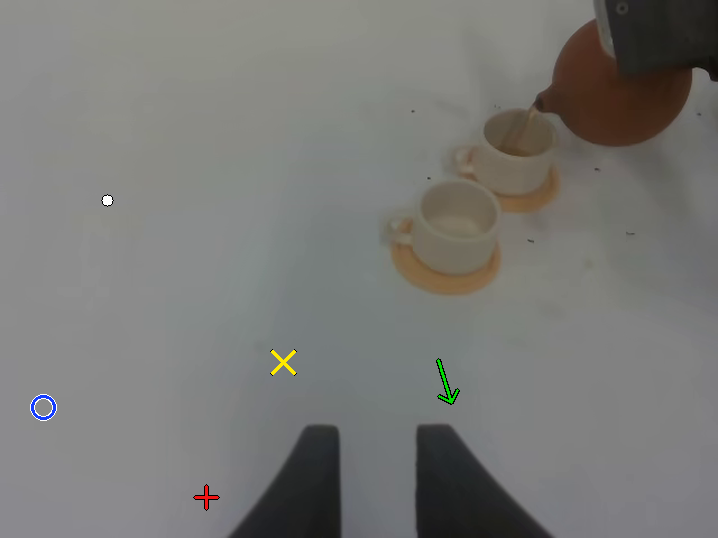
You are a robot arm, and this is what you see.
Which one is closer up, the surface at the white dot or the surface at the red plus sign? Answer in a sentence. Of the surface at the white dot and the surface at the red plus sign, the camera is closer to the surface at the red plus sign.
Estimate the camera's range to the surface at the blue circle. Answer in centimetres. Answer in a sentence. The surface at the blue circle lies at roughly 29.9 cm from the camera.
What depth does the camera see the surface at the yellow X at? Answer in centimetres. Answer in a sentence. The picture puts the surface at the yellow X at a depth of 31.0 cm.
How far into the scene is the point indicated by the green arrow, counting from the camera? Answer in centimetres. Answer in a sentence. In camera coordinates, the point indicated by the green arrow has a depth of 29.5 cm.
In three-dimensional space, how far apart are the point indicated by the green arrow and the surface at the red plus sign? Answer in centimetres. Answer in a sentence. The surface at the red plus sign lies at a distance from the point indicated by the green arrow of about 13.1 cm.
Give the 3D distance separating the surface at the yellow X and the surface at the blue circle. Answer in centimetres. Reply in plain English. Straight-line distance, the surface at the yellow X to the surface at the blue circle: 12.8 cm.
